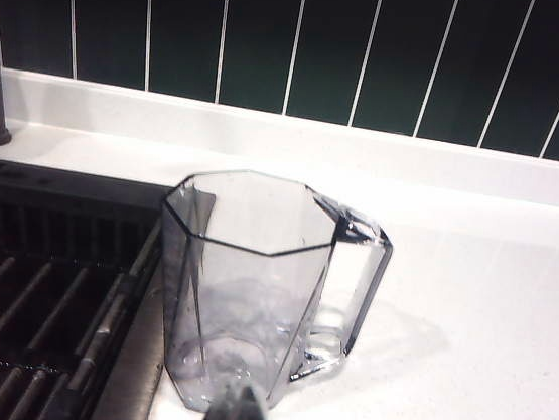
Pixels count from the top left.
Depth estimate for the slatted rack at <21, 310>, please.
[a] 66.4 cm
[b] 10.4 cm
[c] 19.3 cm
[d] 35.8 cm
[d] 35.8 cm
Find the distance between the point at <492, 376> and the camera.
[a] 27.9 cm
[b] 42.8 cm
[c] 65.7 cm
[a] 27.9 cm
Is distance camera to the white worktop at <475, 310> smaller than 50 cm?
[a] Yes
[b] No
[a] Yes
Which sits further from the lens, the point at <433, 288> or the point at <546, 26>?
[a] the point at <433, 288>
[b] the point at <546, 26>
[b] the point at <546, 26>
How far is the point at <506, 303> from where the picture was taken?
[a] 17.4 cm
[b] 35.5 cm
[b] 35.5 cm
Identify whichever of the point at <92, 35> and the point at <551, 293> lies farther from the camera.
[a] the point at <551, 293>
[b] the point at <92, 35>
[b] the point at <92, 35>
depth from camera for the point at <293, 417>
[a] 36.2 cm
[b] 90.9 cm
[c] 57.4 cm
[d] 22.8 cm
[d] 22.8 cm
